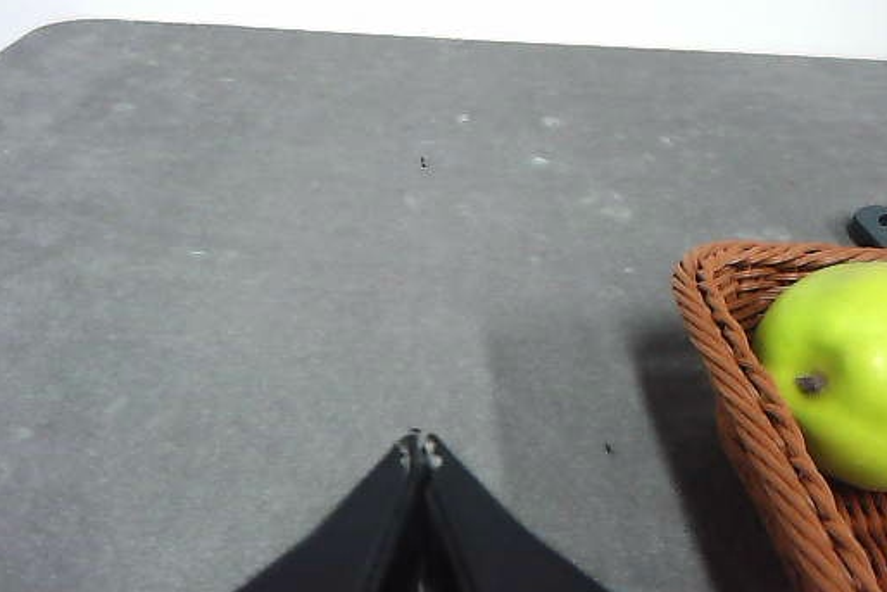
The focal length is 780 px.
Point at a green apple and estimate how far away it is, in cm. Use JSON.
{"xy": [858, 344], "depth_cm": 22.9}
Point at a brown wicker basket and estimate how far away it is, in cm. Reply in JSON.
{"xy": [834, 539], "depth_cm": 18.7}
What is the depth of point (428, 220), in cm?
43.6
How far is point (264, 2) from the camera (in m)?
0.70
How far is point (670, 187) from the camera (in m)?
0.49
